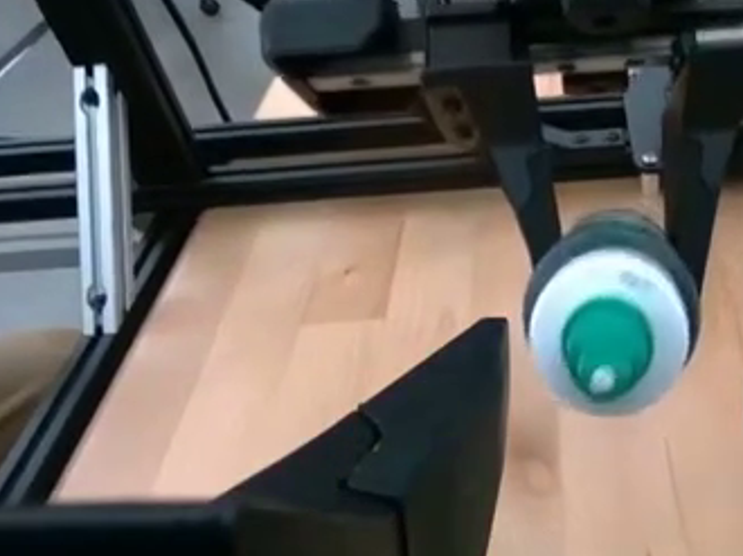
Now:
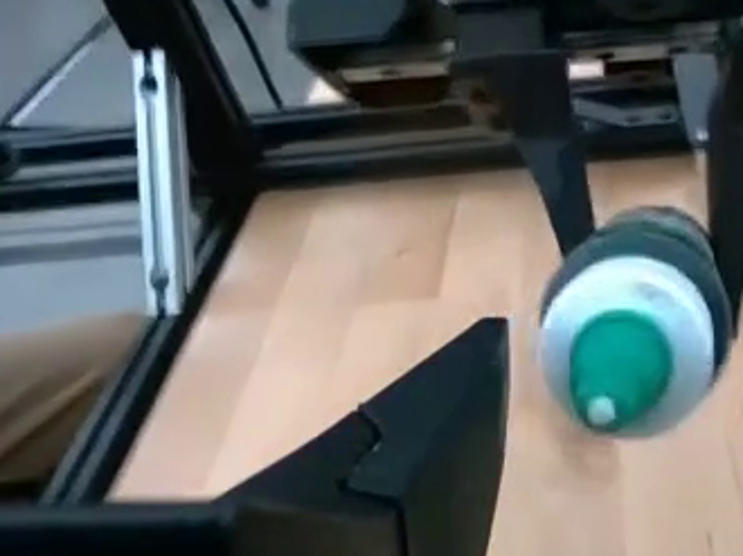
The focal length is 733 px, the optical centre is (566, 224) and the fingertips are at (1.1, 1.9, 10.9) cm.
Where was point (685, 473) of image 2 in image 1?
[625, 491]
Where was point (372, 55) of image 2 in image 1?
[343, 65]
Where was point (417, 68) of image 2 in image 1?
[385, 78]
